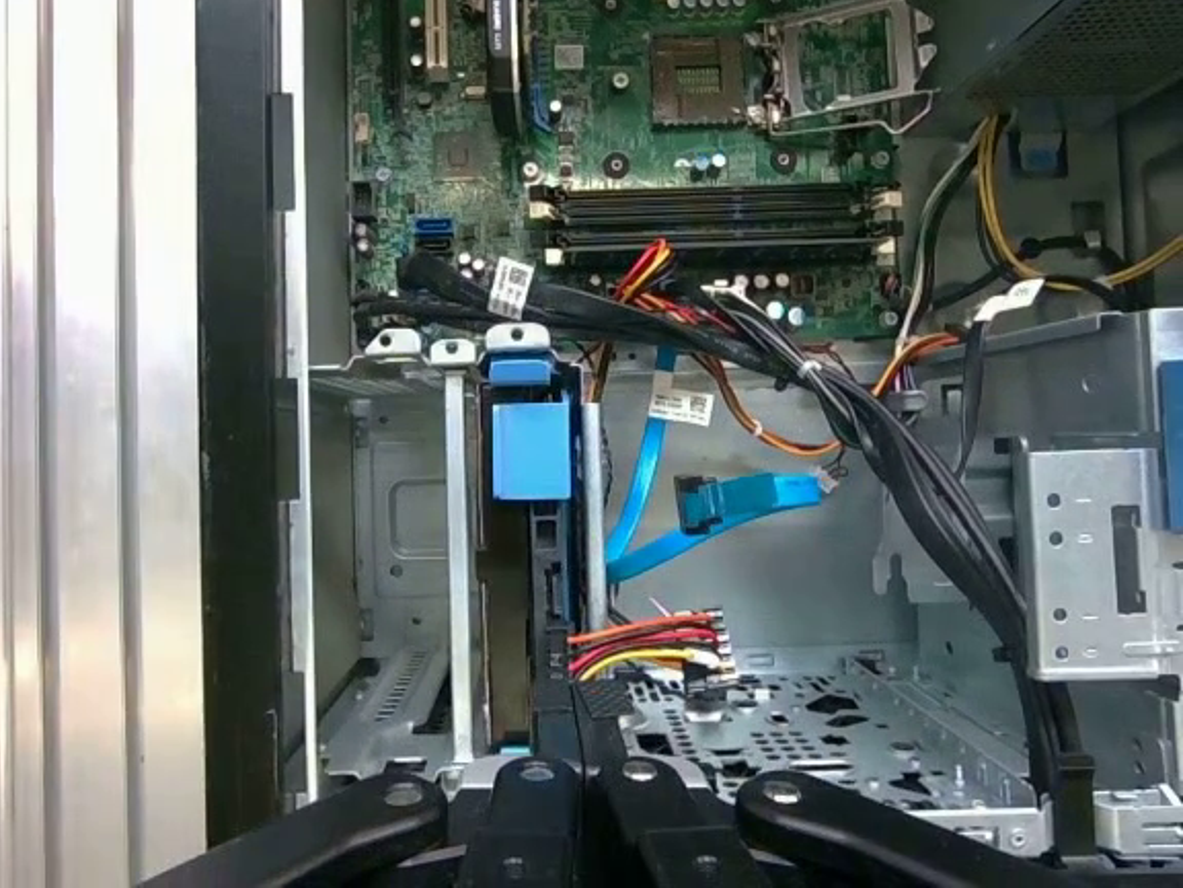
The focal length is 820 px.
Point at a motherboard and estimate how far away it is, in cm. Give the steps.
Position in the image: (592, 81)
Edge pixels: (352, 121), (886, 121)
Size in the image = 886 - 352 = 534 px
Actual size ≈ 23.6 cm
Depth = focal length · actual size / size in the image = 820 · 23.6 / 534 = 36.2 cm
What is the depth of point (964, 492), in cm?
27.1
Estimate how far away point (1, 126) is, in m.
0.394
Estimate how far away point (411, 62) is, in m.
0.358
